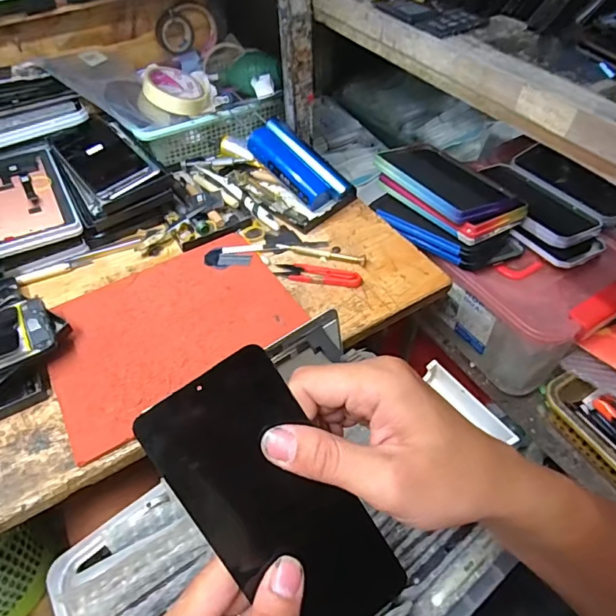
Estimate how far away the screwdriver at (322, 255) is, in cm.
57.4
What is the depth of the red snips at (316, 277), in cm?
55.3
